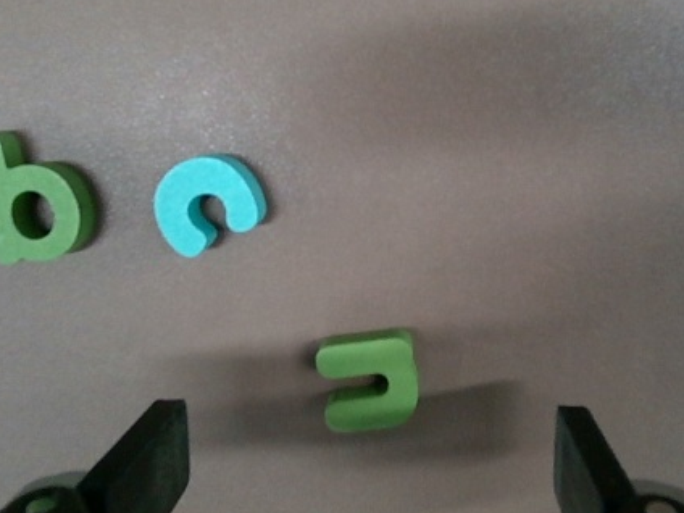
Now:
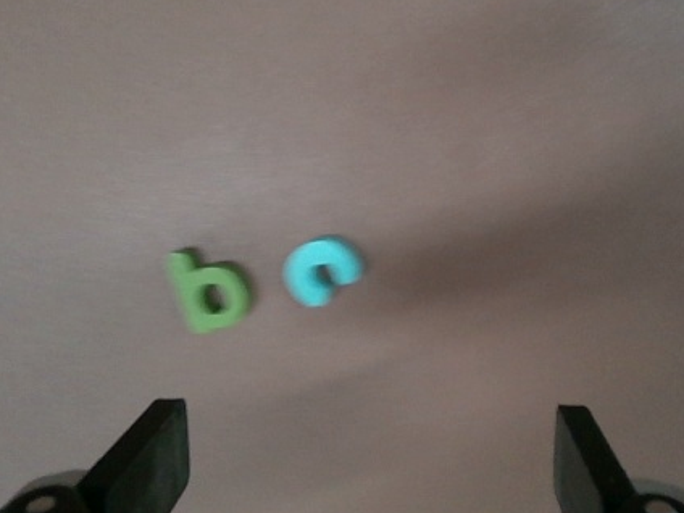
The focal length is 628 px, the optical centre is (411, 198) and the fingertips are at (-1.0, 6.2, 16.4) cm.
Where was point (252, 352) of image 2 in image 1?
[83, 305]
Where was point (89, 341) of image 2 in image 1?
out of view
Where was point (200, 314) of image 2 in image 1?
[11, 234]
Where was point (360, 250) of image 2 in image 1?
[266, 185]
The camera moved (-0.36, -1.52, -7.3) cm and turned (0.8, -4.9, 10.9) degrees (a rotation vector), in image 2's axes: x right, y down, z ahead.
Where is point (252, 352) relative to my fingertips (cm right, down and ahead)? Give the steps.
In image 1: (83, 305)
Lens distortion: small
Without the rotation = (83, 305) rotated by (-0.8, 4.9, -10.9) degrees = (173, 363)
Shift in x = 173 - 252 = -79 px
Pixels from centre = 173 - 411 = -238 px
Depth = (focal length * move right - pixels from centre * move ahead) / shift = (628 * (-0.36) - (-238) * (-7.3)) / (-79) = (-226.08 - 1737.4) / (-79) = -1963.48 / (-79) = 24.9 cm
Right of the camera = (x - centre x) * depth / focal length = (252 - 411) * 24.9 / 628 = -6.3 cm
Down from the camera = (y - centre y) * depth / focal length = (352 - 198) * 24.9 / 628 = 6.1 cm
From the fingertips = (right, down, depth) - fingertips = (-6.3, 6.1, 24.9) - (-1.0, 6.2, 16.4) = (-5.3, -0.1, 8.5) cm
Between the fingers? no
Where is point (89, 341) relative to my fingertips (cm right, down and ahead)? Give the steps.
In image 1: out of view, so can't triangulate
Depth by eye ~ 24.5 cm
Right of the camera = (x - centre x) * depth / focal length = (89 - 411) * 24.5 / 628 = -12.6 cm
Down from the camera = (y - centre y) * depth / focal length = (341 - 198) * 24.5 / 628 = 5.6 cm
From the fingertips = (right, down, depth) - fingertips = (-12.6, 5.6, 24.5) - (-1.0, 6.2, 16.4) = (-11.6, -0.6, 8.1) cm
Between the fingers? no
